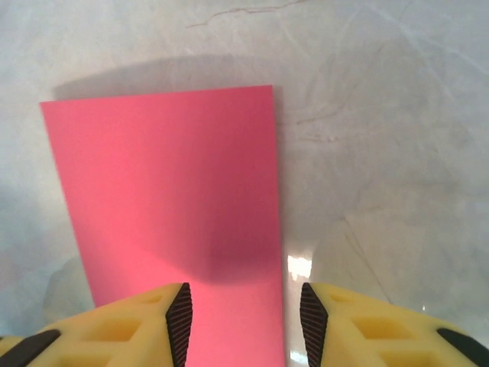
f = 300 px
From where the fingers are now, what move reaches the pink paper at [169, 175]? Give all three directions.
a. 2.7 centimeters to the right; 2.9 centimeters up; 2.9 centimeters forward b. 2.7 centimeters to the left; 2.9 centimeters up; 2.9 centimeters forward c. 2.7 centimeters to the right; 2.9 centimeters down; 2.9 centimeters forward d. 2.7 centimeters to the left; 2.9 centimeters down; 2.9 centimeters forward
b. 2.7 centimeters to the left; 2.9 centimeters up; 2.9 centimeters forward
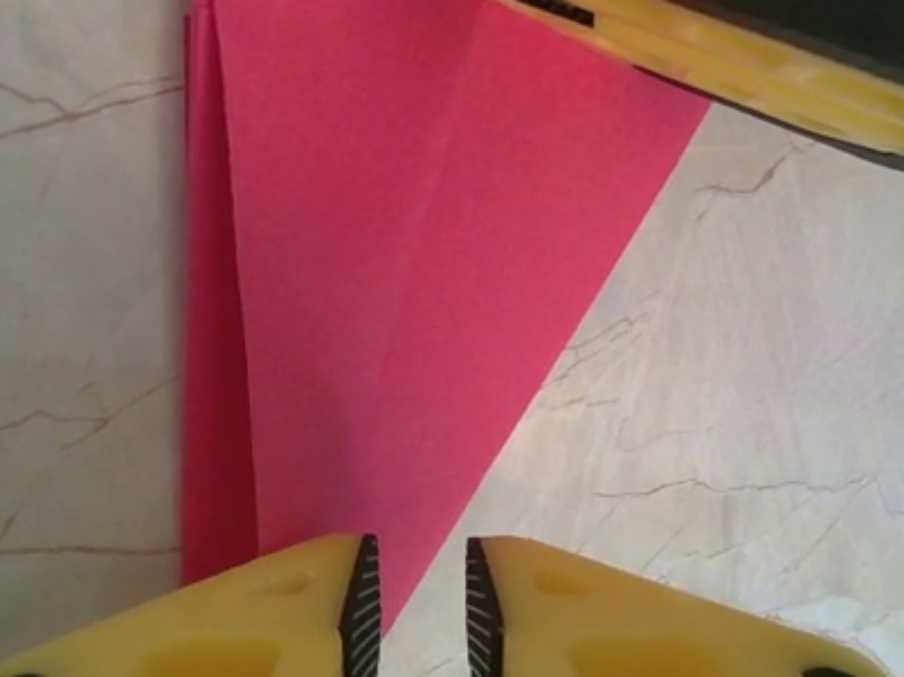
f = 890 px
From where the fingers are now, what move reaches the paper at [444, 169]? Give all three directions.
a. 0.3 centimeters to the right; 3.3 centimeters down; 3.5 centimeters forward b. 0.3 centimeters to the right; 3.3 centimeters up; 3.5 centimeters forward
b. 0.3 centimeters to the right; 3.3 centimeters up; 3.5 centimeters forward
